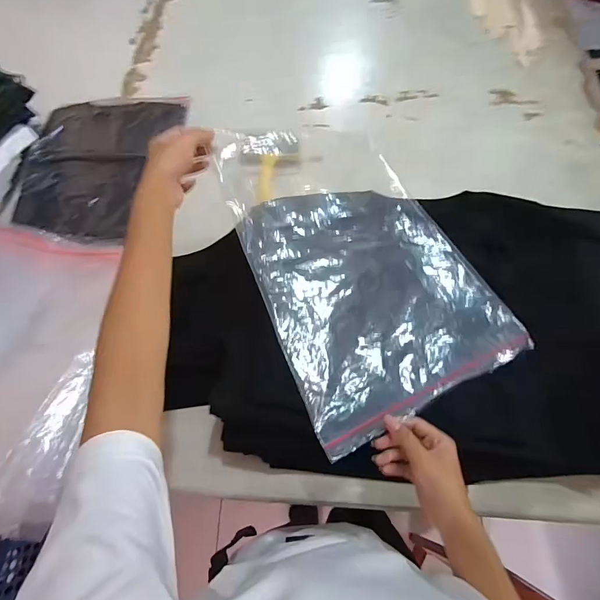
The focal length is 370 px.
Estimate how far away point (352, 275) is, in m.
0.450
